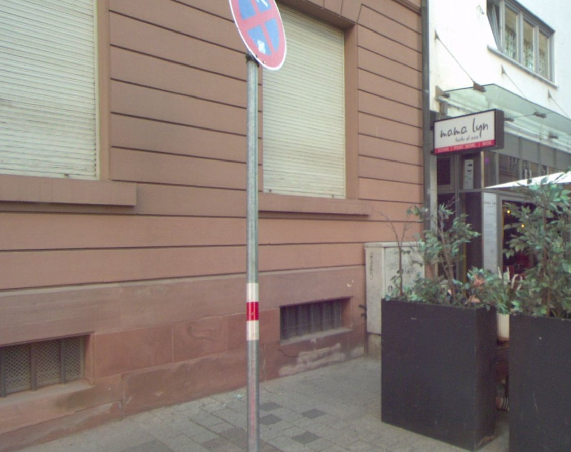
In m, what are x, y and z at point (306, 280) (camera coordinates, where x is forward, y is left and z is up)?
(5.19, -0.29, -0.59)

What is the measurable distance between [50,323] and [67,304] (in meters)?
0.17

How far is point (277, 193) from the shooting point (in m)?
5.29

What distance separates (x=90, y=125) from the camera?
423 centimetres

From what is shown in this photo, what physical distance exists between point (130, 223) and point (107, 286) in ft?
1.72

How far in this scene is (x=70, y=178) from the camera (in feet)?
13.9

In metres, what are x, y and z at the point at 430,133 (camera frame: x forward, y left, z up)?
(6.33, -2.09, 1.33)

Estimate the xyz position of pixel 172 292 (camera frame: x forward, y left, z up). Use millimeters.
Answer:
(4370, 895, -574)

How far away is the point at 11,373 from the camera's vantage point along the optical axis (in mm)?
3995

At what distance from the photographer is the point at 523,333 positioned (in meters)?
2.64

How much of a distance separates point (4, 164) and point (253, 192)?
186cm

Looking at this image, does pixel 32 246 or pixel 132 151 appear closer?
pixel 32 246

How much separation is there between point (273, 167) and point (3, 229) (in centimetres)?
239

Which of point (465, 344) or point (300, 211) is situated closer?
point (465, 344)

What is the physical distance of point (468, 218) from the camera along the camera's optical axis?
8.73 m

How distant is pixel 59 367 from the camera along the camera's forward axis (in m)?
4.11

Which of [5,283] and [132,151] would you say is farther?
[132,151]

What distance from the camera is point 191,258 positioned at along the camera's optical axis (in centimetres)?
451

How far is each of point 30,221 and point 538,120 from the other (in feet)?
22.9

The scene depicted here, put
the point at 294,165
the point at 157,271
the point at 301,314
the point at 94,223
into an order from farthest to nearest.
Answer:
the point at 294,165 > the point at 301,314 > the point at 157,271 > the point at 94,223

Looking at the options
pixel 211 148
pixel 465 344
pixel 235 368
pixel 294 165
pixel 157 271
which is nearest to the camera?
pixel 235 368

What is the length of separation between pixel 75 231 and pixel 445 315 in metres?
2.91

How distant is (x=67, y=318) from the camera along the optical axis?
3944 millimetres
